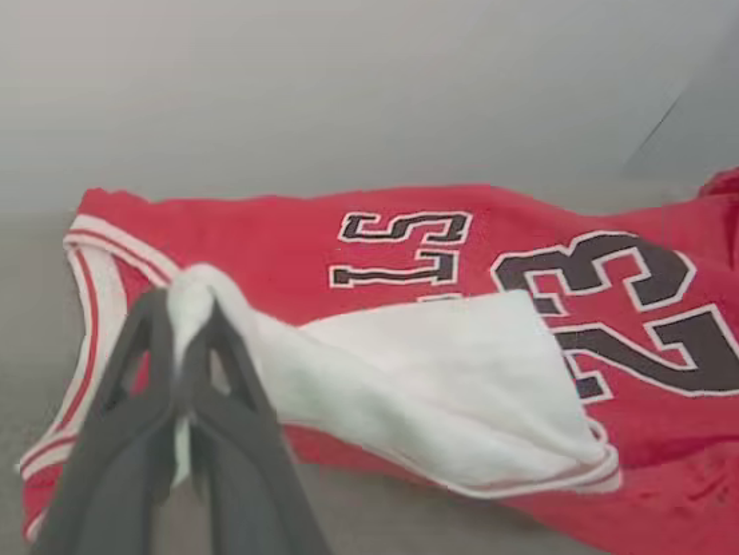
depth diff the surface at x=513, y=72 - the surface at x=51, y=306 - 32.0 centimeters
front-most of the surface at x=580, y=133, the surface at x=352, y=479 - The surface at x=352, y=479
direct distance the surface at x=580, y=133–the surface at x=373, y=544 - 54.7 centimeters
